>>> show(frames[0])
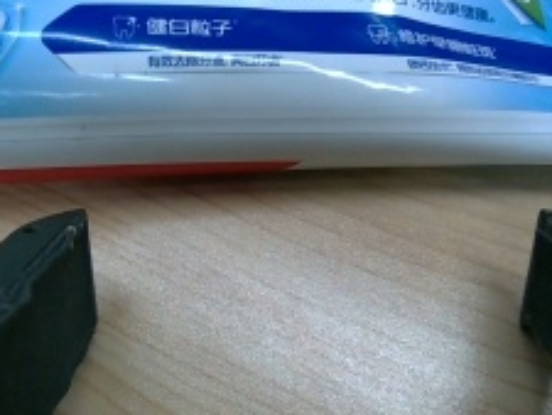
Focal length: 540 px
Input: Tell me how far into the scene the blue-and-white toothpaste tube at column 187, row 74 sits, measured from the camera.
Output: about 0.097 metres
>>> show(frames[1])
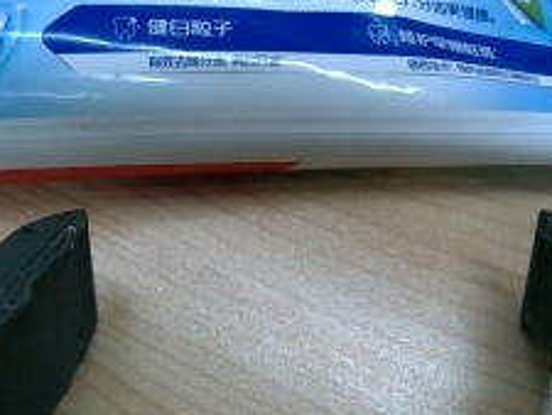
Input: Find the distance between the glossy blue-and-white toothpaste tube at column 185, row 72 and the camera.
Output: about 0.097 metres
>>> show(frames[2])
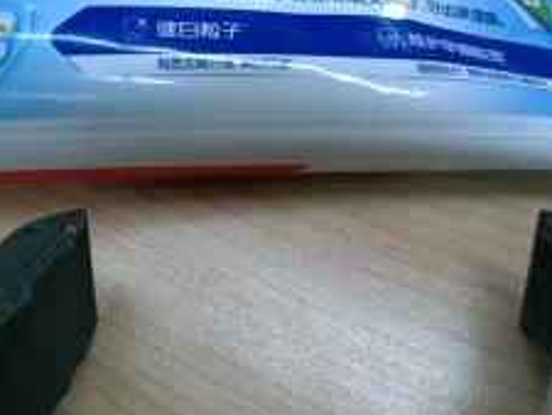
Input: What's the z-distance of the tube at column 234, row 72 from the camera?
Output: about 0.098 metres
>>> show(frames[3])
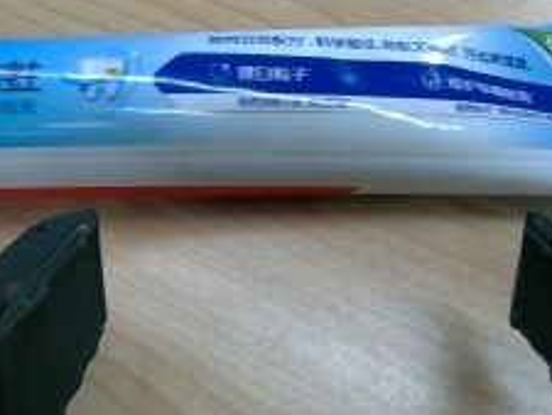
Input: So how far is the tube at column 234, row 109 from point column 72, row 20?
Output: about 0.089 metres
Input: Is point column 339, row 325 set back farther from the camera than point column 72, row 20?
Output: no
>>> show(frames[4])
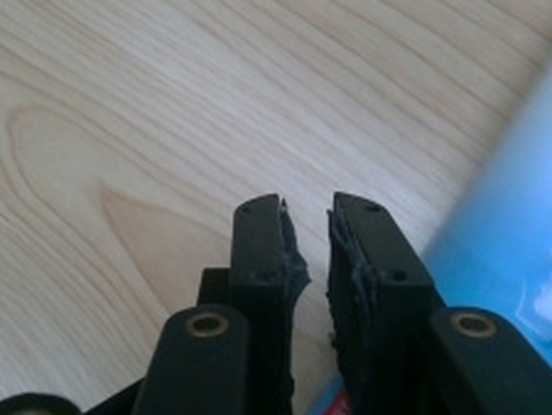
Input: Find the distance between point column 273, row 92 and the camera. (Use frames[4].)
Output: about 0.150 metres
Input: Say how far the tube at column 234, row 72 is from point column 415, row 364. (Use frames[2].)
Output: about 0.064 metres
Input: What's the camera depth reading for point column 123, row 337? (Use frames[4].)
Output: about 0.132 metres
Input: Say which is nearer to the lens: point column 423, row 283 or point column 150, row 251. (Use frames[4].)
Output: point column 423, row 283
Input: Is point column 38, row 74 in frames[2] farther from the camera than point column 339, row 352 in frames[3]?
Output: no
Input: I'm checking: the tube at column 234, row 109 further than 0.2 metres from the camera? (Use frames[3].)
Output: no
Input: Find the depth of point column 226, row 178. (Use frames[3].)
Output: about 0.123 metres
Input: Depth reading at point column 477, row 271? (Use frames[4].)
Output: about 0.104 metres
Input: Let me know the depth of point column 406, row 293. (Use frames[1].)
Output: about 0.107 metres
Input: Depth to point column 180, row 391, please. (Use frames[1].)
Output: about 0.097 metres
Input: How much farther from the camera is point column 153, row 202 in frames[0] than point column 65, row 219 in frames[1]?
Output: 0.032 metres
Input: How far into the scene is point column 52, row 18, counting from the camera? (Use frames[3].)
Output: about 0.173 metres
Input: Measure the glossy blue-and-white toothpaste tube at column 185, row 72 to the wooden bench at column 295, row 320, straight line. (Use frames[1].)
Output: about 0.051 metres
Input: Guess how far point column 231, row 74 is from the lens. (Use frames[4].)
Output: about 0.154 metres
